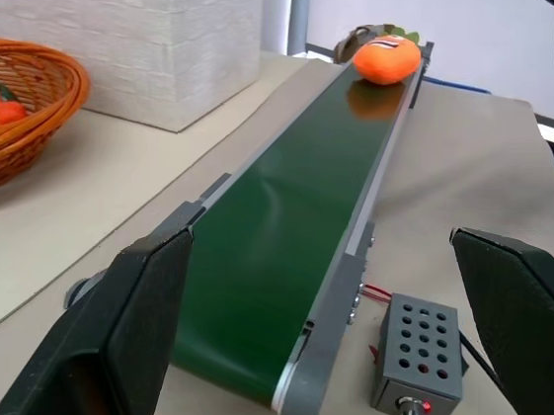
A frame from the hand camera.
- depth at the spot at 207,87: 0.463 m.
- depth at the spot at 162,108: 0.421 m.
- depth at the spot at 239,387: 0.147 m.
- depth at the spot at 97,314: 0.063 m.
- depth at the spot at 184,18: 0.388 m.
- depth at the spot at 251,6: 0.517 m.
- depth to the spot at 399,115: 0.354 m.
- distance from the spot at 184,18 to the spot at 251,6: 0.162 m.
